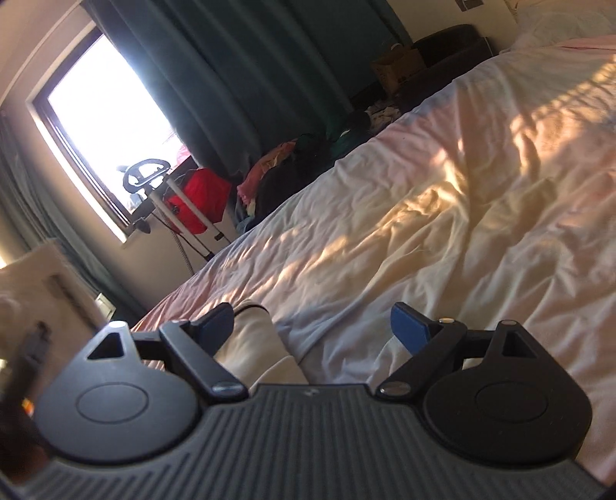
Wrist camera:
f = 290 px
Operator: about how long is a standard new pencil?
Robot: a new pencil is about 19 cm long.
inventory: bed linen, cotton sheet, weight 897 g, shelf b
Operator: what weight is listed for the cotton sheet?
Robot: the sheet is listed at 897 g.
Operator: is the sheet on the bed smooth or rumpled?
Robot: it's rumpled, with creases all over.
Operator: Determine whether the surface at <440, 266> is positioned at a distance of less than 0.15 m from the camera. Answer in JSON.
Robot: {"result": false}
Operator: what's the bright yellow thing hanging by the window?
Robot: it's red, not yellow
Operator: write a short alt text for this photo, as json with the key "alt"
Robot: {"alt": "a black gripper over a wrinkled pale bed sheet, with a window and dark curtains behind"}
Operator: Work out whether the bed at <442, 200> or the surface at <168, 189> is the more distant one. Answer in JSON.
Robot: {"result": "surface at <168, 189>"}
